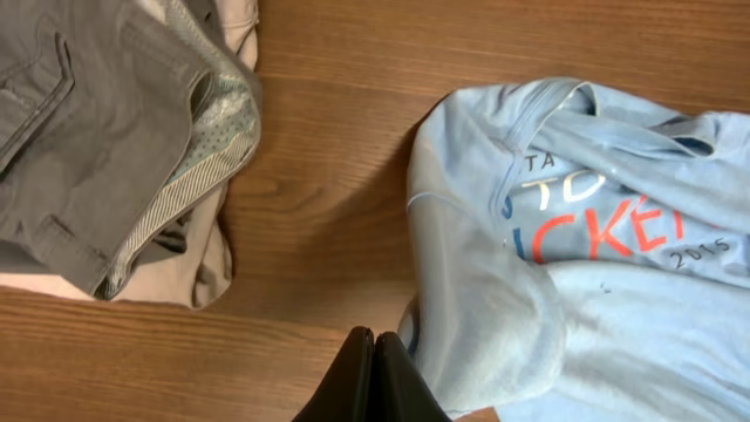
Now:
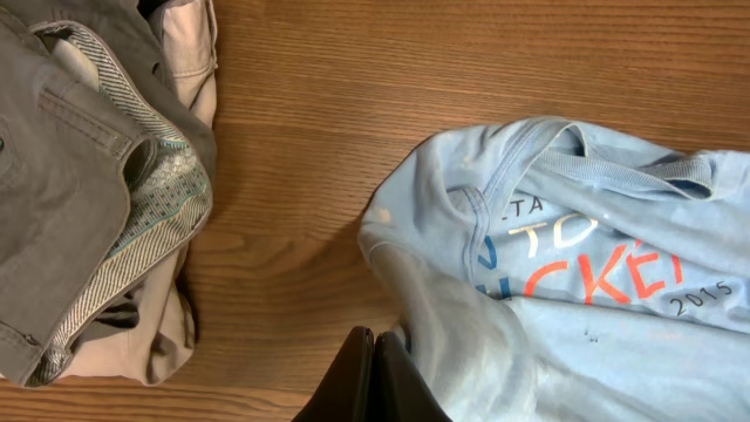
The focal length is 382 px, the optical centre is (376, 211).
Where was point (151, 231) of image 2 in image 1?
[204, 162]
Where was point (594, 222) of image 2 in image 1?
[602, 178]
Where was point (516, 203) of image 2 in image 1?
[529, 158]
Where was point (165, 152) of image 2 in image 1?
[216, 94]
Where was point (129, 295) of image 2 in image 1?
[180, 222]
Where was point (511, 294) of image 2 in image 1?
[523, 246]
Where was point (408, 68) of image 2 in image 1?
[433, 29]
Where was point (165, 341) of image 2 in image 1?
[207, 273]
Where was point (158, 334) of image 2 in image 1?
[202, 265]
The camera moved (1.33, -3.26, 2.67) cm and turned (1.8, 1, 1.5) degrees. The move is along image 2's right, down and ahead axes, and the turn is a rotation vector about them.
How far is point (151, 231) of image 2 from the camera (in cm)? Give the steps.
In image 1: (204, 162)
Lens distortion: small
Without the rotation = (204, 162) rotated by (-1.8, -1, -1.5) degrees = (195, 178)
Shift in y = 178 - 231 = -53 px
Pixels from centre = 178 - 211 = -33 px
Depth = (focal length · move down - pixels from centre · move ahead) / shift = (382 · (-3.26) - (-33) · 2.67) / (-53) = (-1245.32 - (-88.11)) / (-53) = -1157.21 / (-53) = 21.8 cm
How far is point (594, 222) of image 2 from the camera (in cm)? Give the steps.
In image 1: (602, 178)
Lens distortion: small
Without the rotation = (602, 178) rotated by (-1.8, -1, -1.5) degrees = (592, 185)
Shift in y = 185 - 222 = -37 px
Pixels from centre = 185 - 211 = -26 px
Depth = (focal length · move down - pixels from centre · move ahead) / shift = (382 · (-3.26) - (-26) · 2.67) / (-37) = (-1245.32 - (-69.42)) / (-37) = -1175.9 / (-37) = 31.8 cm
